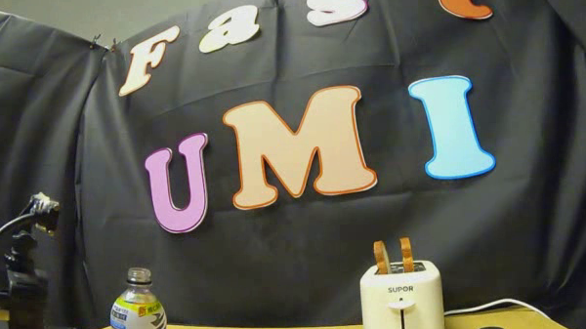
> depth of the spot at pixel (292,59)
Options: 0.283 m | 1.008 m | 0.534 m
1.008 m
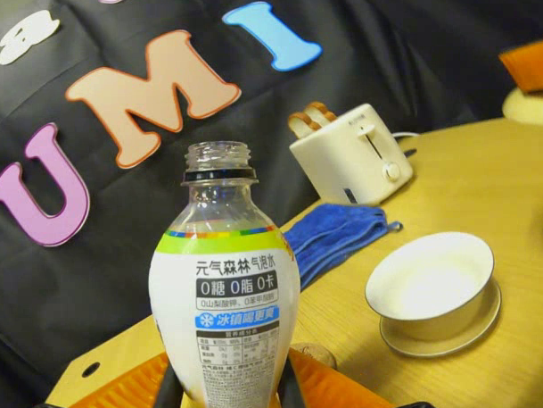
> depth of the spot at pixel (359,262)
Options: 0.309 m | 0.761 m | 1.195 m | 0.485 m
0.309 m
